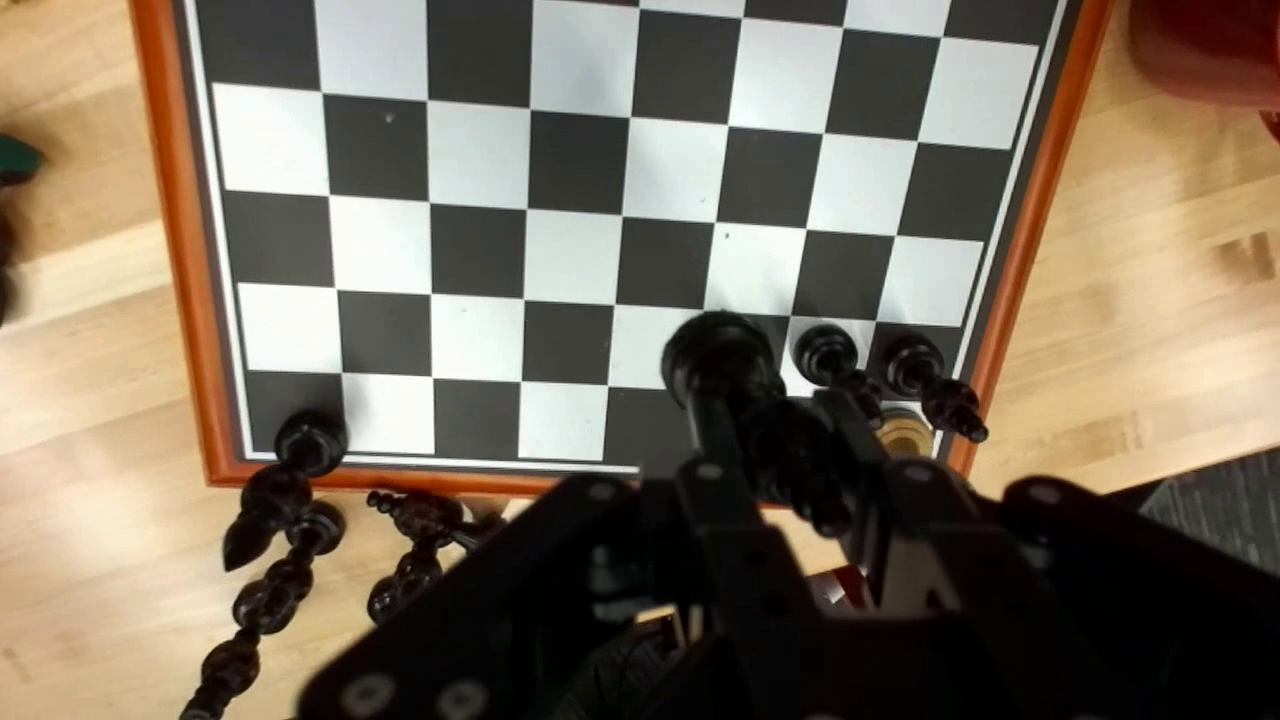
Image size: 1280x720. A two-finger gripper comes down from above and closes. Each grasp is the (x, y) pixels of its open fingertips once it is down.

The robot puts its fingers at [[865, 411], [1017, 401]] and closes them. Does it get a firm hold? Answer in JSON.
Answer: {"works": true}

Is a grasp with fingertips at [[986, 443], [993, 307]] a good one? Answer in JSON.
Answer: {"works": false, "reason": "slips"}

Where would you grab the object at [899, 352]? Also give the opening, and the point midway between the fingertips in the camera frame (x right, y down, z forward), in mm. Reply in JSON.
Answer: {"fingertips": [[911, 435], [967, 354]], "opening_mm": 41, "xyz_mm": [124, 15, 305]}

